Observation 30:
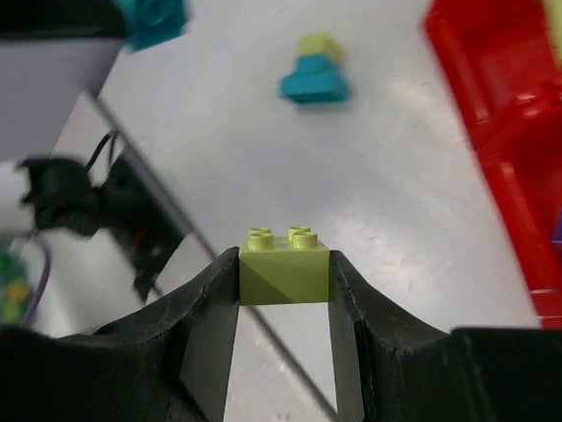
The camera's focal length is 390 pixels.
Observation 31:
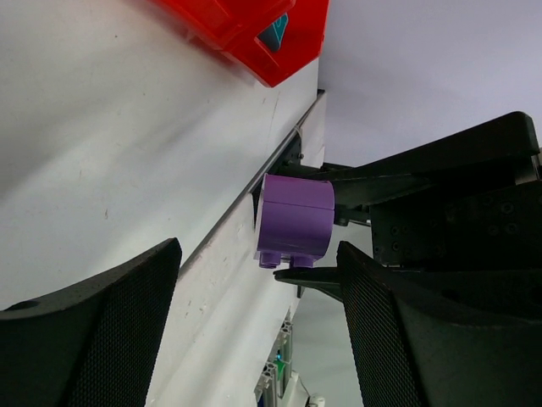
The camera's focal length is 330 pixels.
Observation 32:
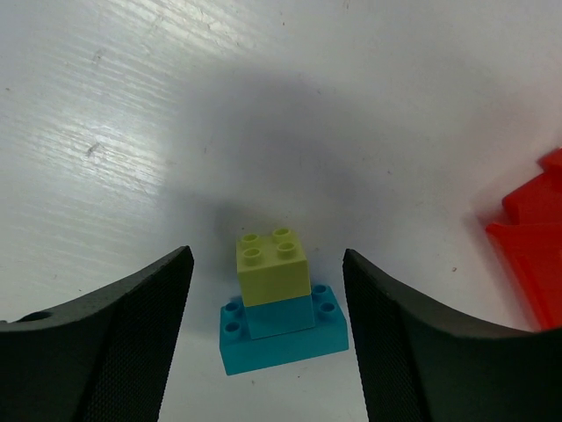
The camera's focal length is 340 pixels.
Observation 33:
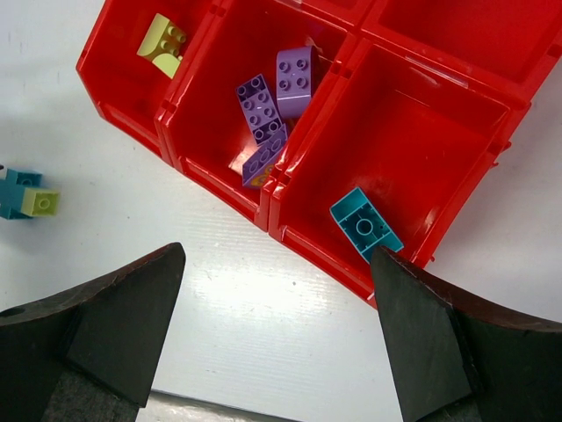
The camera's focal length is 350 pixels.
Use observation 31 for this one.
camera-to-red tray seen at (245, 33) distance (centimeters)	25.1
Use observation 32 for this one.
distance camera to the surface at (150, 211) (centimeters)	16.8
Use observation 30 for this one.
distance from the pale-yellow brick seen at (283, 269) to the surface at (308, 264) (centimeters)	0.9
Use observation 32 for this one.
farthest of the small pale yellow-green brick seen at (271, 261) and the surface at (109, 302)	small pale yellow-green brick seen at (271, 261)
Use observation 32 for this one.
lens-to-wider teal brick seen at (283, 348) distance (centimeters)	16.7
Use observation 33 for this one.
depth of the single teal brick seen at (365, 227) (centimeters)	28.9
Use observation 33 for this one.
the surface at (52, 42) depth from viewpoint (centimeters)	45.1
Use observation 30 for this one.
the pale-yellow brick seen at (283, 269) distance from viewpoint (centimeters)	13.4
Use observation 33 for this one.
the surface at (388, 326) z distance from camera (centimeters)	12.1
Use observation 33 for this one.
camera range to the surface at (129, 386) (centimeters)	10.1
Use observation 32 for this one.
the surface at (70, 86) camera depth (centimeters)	14.4
